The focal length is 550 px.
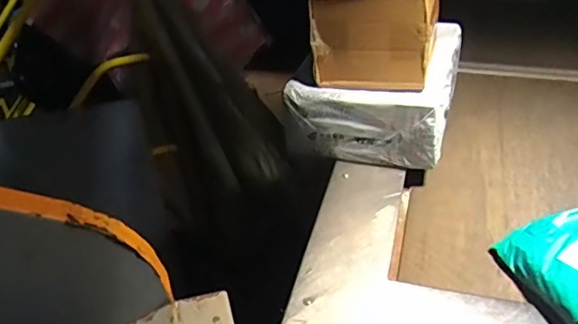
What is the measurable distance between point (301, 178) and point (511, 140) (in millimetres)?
764

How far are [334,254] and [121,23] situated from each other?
1.708m

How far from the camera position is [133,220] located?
1.625m

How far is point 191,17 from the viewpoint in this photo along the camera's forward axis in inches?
60.58

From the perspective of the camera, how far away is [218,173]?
1.655 m

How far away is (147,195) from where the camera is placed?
1672mm

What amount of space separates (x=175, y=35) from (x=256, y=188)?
489mm

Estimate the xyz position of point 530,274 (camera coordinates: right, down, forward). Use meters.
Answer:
(0.286, 0.133, 0.639)

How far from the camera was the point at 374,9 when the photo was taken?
0.724 meters

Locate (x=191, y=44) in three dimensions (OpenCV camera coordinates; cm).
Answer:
(-26.6, -31.9, 150.8)

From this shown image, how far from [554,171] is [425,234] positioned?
0.819 ft

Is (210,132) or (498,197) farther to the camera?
(210,132)

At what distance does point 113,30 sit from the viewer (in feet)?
7.008

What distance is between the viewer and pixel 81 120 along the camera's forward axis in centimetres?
147.2

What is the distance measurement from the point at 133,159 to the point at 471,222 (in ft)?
3.461

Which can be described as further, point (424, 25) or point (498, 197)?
point (498, 197)

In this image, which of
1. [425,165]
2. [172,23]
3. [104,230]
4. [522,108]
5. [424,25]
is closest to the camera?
[104,230]

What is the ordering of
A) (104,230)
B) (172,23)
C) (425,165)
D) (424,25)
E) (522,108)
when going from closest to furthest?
(104,230) < (424,25) < (425,165) < (522,108) < (172,23)

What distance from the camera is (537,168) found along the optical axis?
85.1 centimetres

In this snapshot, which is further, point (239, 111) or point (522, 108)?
point (239, 111)

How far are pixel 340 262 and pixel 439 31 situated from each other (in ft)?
1.418

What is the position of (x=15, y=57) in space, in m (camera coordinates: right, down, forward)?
(-1.050, -0.400, 2.138)

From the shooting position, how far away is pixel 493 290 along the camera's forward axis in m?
0.687
